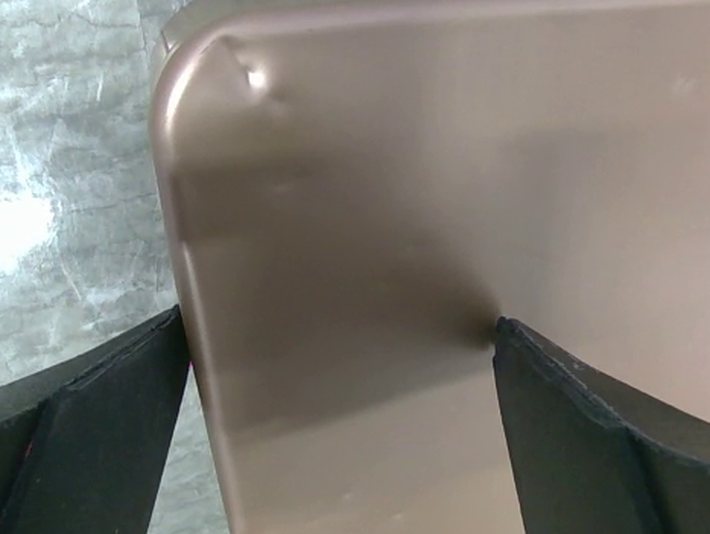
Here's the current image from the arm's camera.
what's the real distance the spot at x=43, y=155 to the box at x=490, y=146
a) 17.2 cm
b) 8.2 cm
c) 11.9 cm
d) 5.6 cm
c
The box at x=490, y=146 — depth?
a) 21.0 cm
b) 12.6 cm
b
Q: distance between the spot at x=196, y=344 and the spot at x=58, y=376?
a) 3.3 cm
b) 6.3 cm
a
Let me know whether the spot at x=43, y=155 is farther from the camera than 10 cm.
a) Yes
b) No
a
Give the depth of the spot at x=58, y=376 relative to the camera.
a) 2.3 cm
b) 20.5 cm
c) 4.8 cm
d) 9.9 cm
d
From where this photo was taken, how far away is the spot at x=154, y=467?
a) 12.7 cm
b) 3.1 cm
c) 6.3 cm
a
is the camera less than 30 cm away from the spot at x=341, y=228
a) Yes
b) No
a
